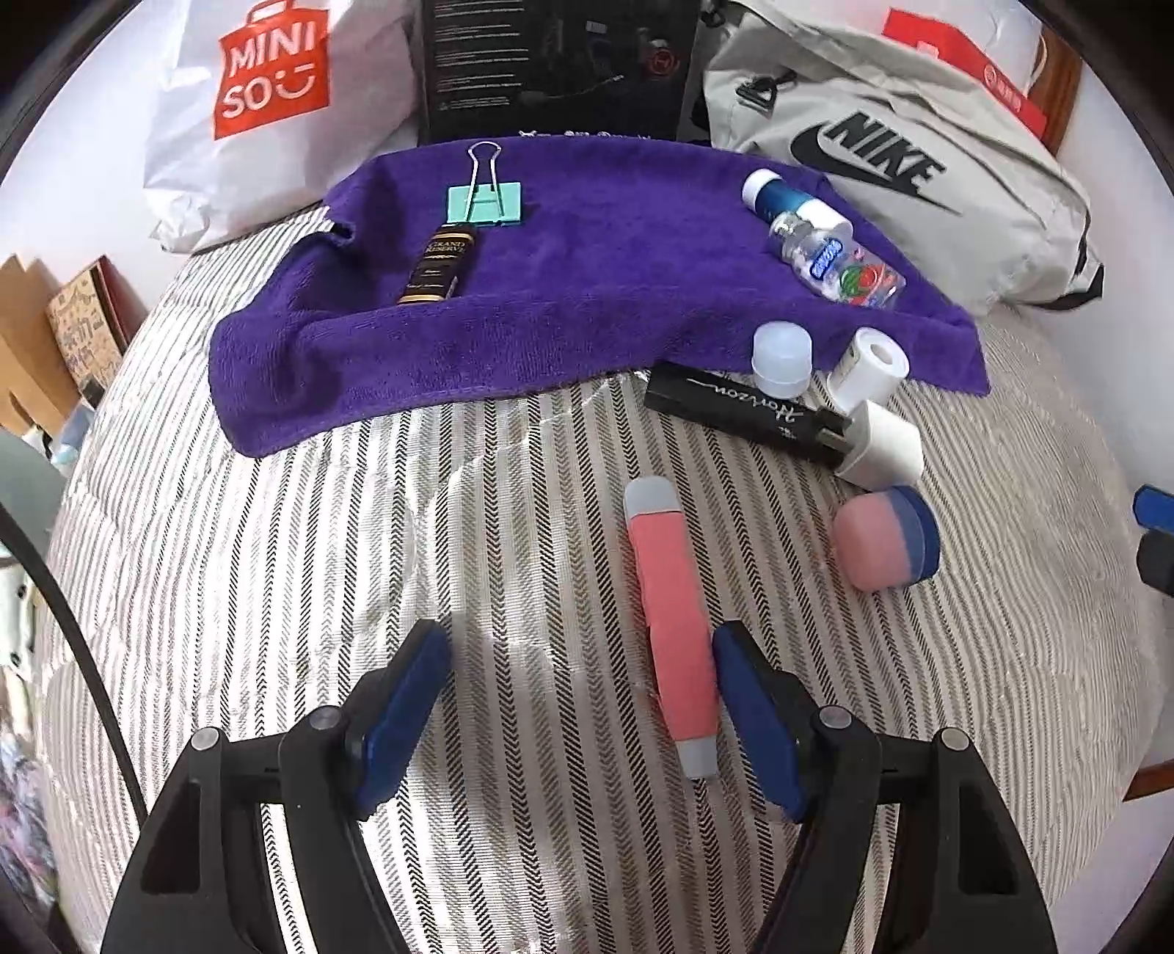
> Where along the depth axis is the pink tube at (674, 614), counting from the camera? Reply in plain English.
That's 4.6 inches.
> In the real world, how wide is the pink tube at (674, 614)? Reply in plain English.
I'd estimate 0.6 inches.
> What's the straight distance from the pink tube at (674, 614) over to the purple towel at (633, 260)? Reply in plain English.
Best guess: 6.9 inches.
